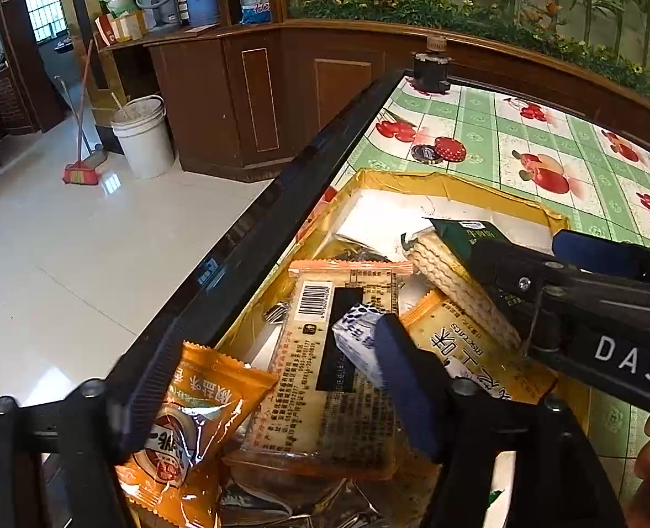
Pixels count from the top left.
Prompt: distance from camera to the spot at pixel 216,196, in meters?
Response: Approximately 1.502 meters

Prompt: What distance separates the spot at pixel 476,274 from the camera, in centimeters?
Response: Approximately 15.8 centimeters

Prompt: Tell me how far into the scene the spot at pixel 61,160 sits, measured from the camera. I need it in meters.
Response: Approximately 1.872 meters

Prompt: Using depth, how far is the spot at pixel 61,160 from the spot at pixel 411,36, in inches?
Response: Approximately 95.9 inches

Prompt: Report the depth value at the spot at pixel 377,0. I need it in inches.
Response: Approximately 37.1 inches

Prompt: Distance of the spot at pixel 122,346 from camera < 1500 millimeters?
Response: Yep

